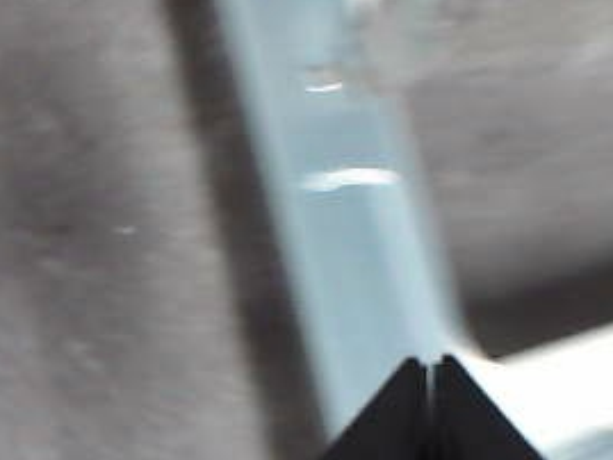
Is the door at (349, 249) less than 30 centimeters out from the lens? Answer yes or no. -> Yes
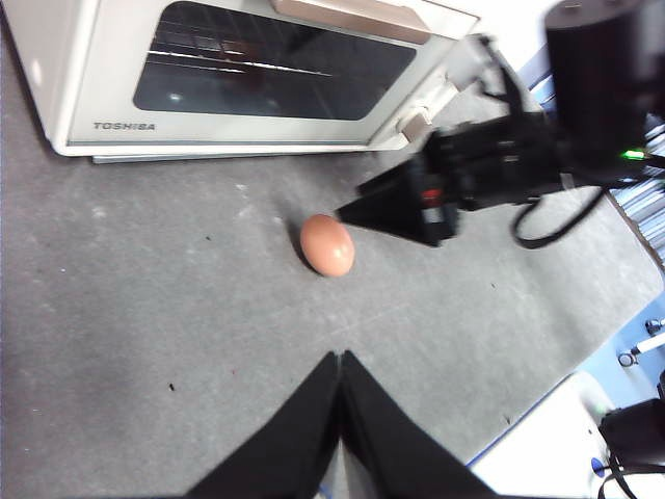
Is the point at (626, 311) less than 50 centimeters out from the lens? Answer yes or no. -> No
